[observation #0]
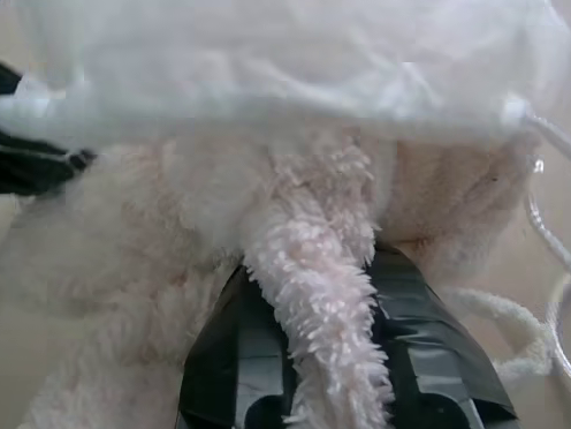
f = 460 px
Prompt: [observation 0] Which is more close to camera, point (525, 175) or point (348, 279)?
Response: point (348, 279)

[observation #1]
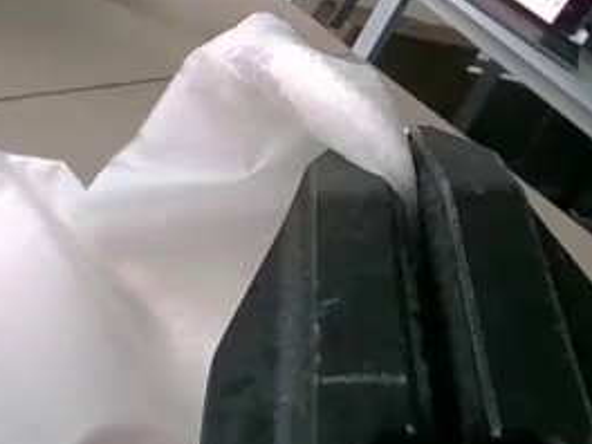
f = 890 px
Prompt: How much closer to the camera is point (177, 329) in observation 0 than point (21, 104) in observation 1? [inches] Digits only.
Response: 9.8

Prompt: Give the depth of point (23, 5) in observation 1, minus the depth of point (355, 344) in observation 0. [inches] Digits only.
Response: 13.9

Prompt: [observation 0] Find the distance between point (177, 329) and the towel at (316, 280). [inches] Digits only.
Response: 1.5

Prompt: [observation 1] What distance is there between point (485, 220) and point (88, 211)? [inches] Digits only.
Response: 2.3

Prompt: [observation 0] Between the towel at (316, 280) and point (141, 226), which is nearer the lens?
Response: towel at (316, 280)

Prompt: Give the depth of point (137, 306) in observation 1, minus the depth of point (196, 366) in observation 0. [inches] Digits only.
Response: 2.4

